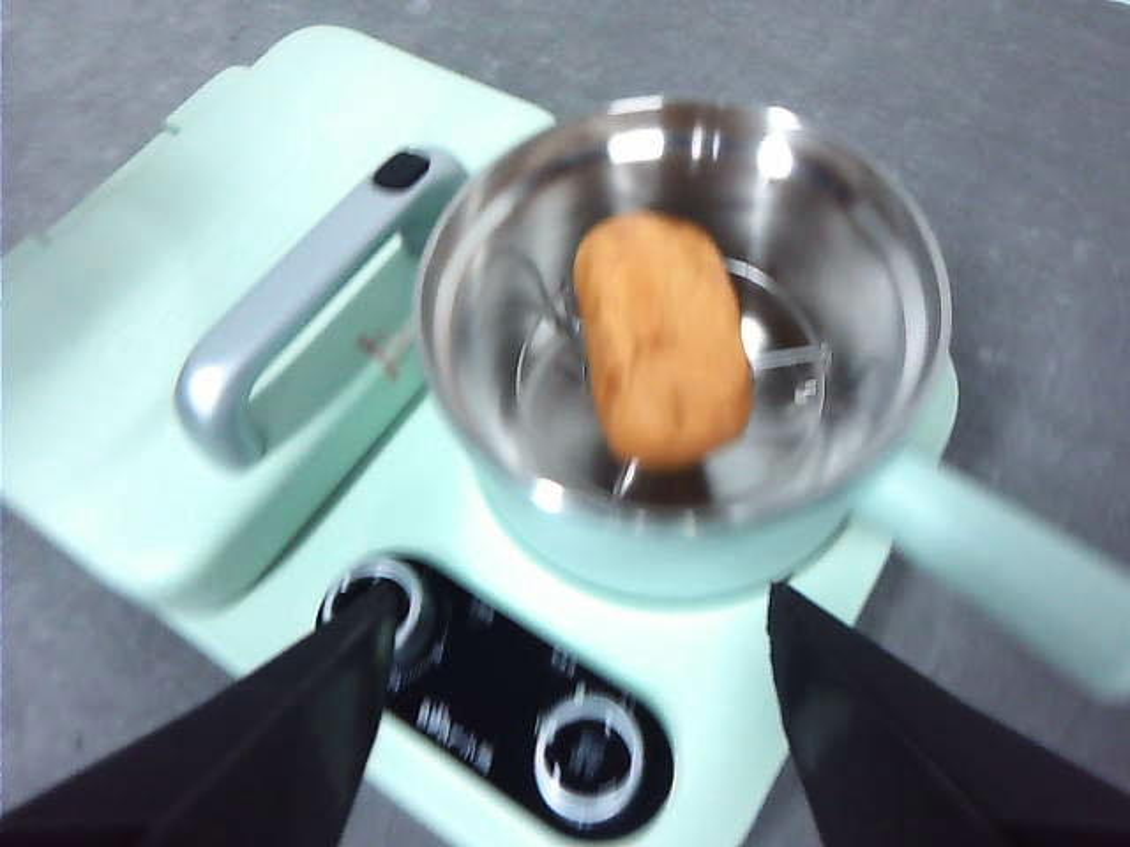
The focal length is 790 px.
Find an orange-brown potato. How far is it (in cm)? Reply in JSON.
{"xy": [668, 369], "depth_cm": 23.1}
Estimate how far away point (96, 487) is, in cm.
27.9
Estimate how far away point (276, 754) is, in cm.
8.4
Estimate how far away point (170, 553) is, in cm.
26.6
